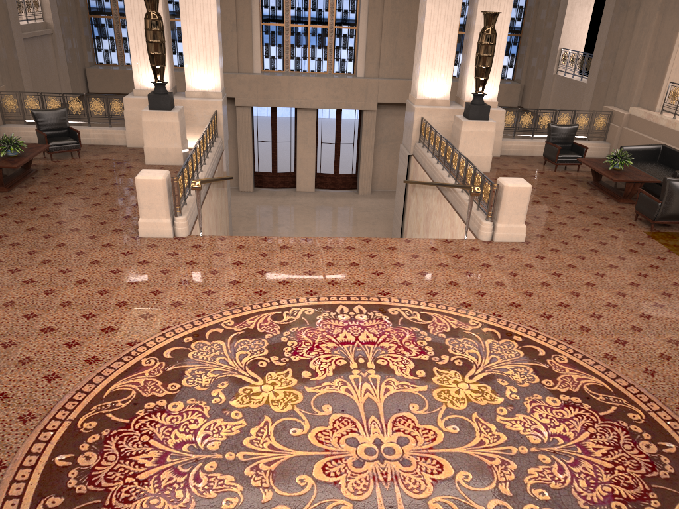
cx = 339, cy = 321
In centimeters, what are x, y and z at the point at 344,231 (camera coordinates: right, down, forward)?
(14, -257, 1672)

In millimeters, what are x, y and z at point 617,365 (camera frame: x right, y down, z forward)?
(2627, 417, 5531)

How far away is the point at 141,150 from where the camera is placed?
11.8 meters

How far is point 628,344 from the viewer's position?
589 centimetres

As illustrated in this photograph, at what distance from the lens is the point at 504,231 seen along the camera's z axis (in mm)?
8182

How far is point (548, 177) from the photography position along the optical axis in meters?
11.4

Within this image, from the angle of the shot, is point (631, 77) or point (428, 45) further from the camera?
point (631, 77)

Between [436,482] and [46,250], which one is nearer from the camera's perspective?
[436,482]

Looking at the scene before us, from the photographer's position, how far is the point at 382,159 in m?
19.9

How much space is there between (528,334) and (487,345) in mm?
551

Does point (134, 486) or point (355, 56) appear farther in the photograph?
point (355, 56)

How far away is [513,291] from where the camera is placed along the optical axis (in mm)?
6836

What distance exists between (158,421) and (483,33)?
30.7 feet

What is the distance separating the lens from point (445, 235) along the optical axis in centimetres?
987

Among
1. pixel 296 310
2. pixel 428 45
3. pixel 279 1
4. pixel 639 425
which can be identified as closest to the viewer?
pixel 639 425

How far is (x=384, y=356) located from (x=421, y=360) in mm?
349

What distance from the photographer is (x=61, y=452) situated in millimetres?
4200

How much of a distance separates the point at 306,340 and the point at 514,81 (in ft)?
55.4

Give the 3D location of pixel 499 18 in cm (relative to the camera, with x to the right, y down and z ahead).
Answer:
(320, -605, 1167)

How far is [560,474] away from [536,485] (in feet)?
0.81

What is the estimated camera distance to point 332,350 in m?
5.56

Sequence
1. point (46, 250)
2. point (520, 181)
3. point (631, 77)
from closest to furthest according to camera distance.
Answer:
point (46, 250)
point (520, 181)
point (631, 77)

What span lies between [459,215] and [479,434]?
530cm
